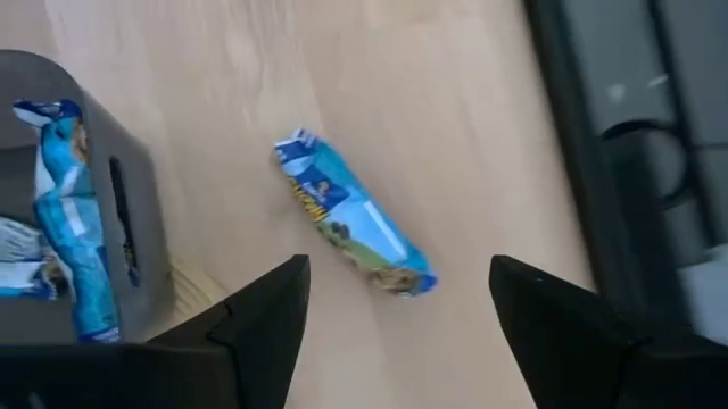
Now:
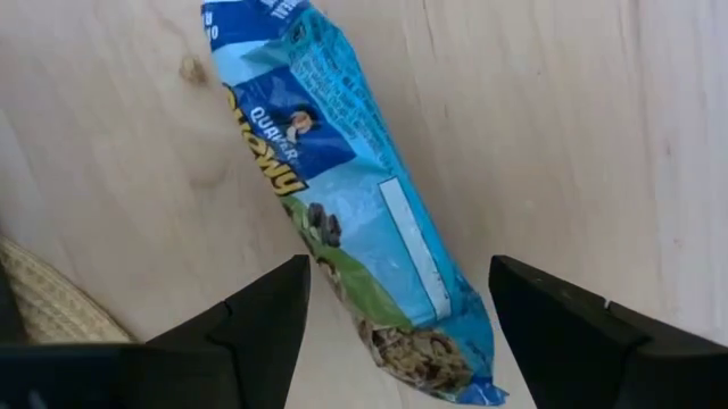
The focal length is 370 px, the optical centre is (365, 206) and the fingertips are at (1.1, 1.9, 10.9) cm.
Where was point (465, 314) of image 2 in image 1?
[413, 257]
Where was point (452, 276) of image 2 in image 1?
[405, 241]
